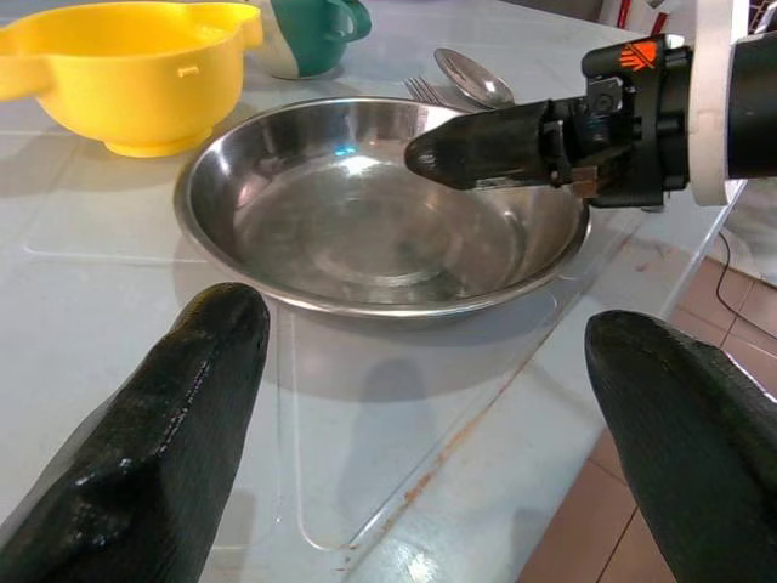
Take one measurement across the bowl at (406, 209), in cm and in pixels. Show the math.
True size: about 15.3 cm
Opposite edges: (175, 194), (588, 222)
Size in the image = sqrt((588 - 175)^2 + (222 - 194)^2) = 414 px
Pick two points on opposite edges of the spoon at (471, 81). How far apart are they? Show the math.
True size: about 2.2 cm
Opposite edges: (464, 93), (482, 67)
Size in the image = sqrt((482 - 464)^2 + (93 - 67)^2) = 32 px
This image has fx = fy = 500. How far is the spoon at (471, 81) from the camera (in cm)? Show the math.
Depth = focal length * true size / size in the image = 500 * 2.2 / 32 = 34.4 cm
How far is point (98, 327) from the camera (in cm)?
17.3
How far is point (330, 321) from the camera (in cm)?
18.1
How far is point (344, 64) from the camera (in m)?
0.381
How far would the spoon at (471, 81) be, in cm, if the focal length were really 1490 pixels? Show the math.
Depth = focal length * true size / size in the image = 1490 * 2.2 / 32 = 102.4 cm
